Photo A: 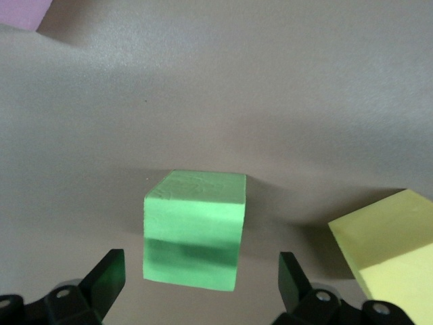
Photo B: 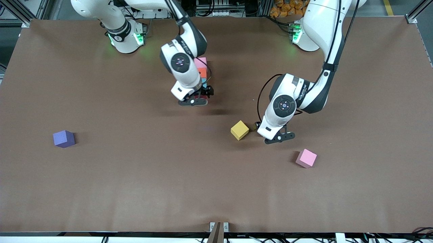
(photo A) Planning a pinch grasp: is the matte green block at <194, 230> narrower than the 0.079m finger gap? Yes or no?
yes
